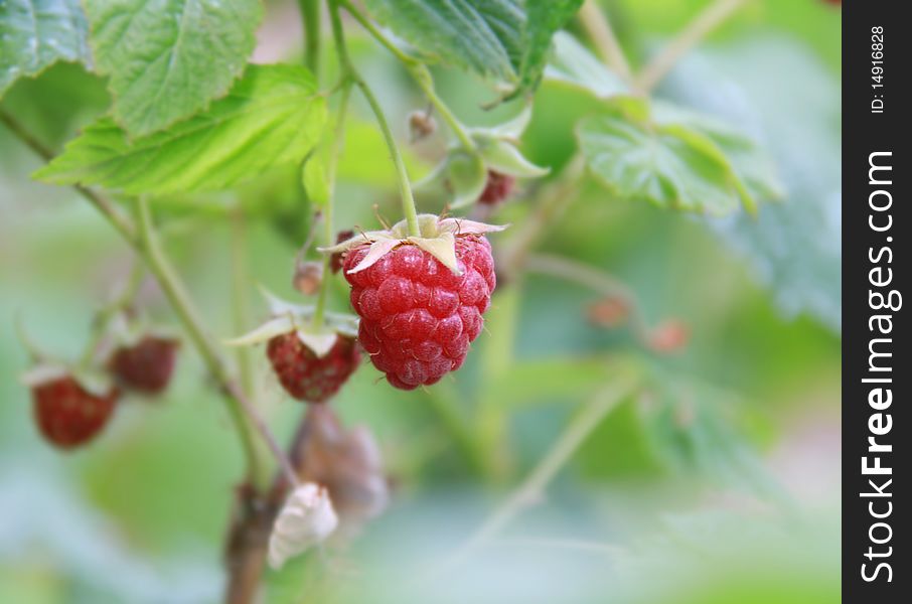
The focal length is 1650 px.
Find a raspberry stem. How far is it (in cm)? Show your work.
Pixel: (331, 201)
Edge pixels: (317, 326), (345, 79)
Size in pixels = √((345 − 317)² + (326 − 79)²) = 249 px
Physical size ≈ 3.2 cm
Distance from the camera = focal length × physical size / size in pixels = 1650 × 3.2 / 249 = 21.2 cm
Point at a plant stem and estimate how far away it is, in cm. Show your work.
Pixel: (195, 333)
Edge pixels: (137, 202), (262, 484)
Size in pixels = √((262 − 137)² + (484 − 202)²) = 308 px
Physical size ≈ 4.5 cm
Distance from the camera = focal length × physical size / size in pixels = 1650 × 4.5 / 308 = 24.1 cm
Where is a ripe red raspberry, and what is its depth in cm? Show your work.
Pixel: (420, 308)
Edge pixels: (371, 358), (486, 240)
Size in pixels = √((486 − 371)² + (358 − 240)²) = 165 px
Physical size ≈ 2.0 cm
Distance from the camera = focal length × physical size / size in pixels = 1650 × 2.0 / 165 = 20.0 cm
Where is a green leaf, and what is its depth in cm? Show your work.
Pixel: (203, 140)
Edge pixels: (36, 176), (324, 108)
Size in pixels = √((324 − 36)² + (176 − 108)²) = 296 px
Physical size ≈ 3.9 cm
Distance from the camera = focal length × physical size / size in pixels = 1650 × 3.9 / 296 = 21.7 cm
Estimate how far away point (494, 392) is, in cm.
35.2
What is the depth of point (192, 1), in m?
0.203
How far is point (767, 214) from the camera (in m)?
0.332
